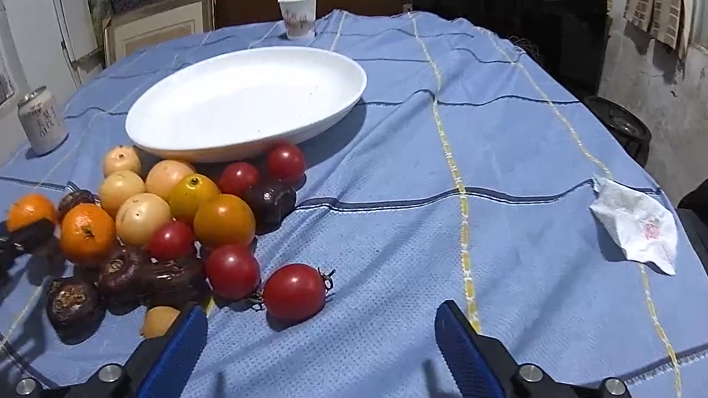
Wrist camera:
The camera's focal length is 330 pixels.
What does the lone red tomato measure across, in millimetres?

31 millimetres

